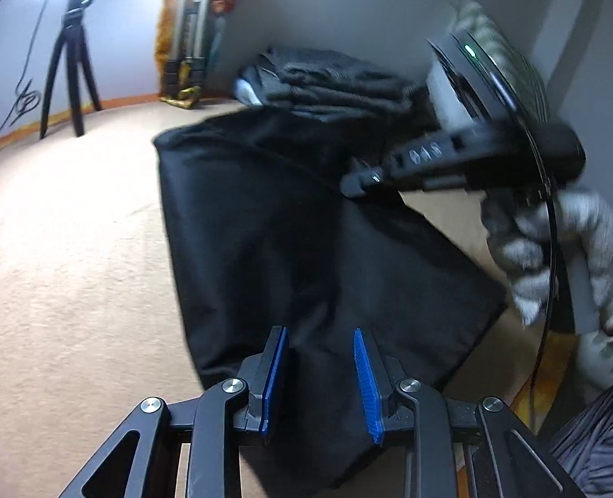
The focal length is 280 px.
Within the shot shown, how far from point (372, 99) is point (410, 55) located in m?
0.394

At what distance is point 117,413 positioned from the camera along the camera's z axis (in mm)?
98

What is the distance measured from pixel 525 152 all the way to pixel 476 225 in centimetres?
25.5

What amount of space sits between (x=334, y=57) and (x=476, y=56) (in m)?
0.370

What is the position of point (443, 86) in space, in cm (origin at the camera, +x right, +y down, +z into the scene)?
(30.7, -38.0, 49.9)

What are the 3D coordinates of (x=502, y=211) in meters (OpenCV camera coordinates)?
(0.121, -0.025, 0.140)

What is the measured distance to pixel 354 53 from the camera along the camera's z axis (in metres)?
0.472

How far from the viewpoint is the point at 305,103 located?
28.3cm

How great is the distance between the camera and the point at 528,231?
12.7 centimetres

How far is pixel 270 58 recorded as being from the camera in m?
0.360

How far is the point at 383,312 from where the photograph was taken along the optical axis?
158 millimetres

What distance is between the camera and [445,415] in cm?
5.9

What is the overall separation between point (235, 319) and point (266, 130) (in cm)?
15.2

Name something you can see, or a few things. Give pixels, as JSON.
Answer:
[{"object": "beige bed cover", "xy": [66, 279]}, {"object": "striped pillow", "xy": [502, 40]}]

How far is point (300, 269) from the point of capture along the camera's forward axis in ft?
0.539

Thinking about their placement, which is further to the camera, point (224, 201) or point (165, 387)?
point (224, 201)

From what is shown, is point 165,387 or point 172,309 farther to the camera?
point 172,309

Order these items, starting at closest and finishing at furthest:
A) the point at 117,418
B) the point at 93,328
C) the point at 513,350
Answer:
the point at 117,418 → the point at 93,328 → the point at 513,350
